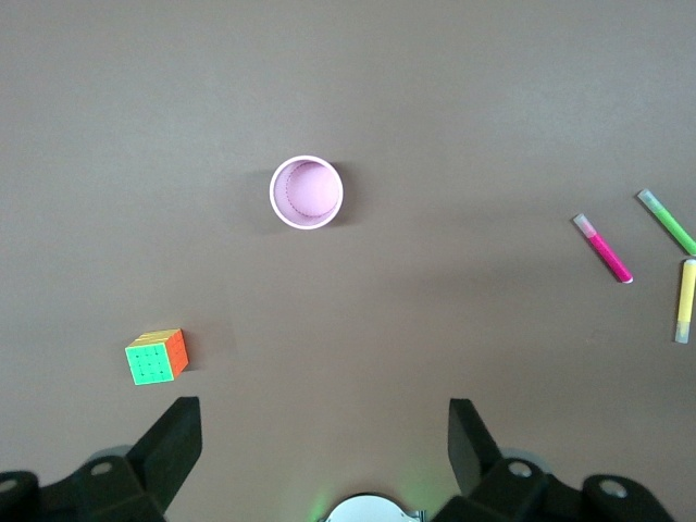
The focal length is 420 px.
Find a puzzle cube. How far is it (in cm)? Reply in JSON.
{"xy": [156, 356], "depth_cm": 60.3}
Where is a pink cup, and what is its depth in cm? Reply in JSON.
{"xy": [306, 184], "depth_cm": 60.5}
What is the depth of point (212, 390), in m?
0.68
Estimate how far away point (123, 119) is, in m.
0.59
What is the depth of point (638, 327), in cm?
65.0
